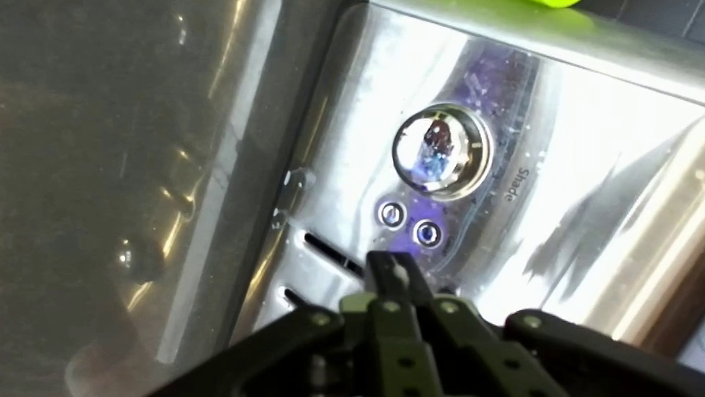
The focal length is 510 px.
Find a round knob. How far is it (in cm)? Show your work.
Position in the image: (441, 142)
Edges: (399, 131), (487, 169)
Apparent size = sqrt((487 - 399)^2 + (169 - 131)^2) = 96 px
Real size: about 3.9 cm
Distance = focal length * real size / apparent size = 510 * 3.9 / 96 = 20.7 cm
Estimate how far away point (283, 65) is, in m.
0.265
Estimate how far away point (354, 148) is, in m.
0.239
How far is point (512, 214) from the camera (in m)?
0.200
